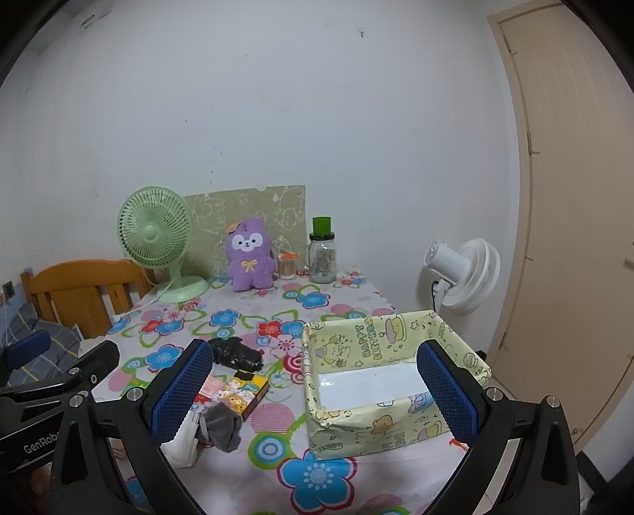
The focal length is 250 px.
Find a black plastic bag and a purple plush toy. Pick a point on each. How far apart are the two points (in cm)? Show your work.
Black plastic bag: pixel (232, 353), depth ≈ 37.1 cm
Purple plush toy: pixel (252, 265), depth ≈ 67.2 cm
Offset across the image ≈ 15.6 cm
Depth offset = 67.2 − 37.1 = 30.1 cm
Total distance = √(offset across the image² + depth offset²) = √(15.6² + 30.1²) = 33.9 cm
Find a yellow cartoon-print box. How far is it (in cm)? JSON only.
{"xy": [335, 346], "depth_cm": 33.0}
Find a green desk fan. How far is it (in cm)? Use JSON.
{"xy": [155, 218], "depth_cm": 49.9}
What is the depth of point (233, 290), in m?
0.68
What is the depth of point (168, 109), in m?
0.58
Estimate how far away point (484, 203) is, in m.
0.87
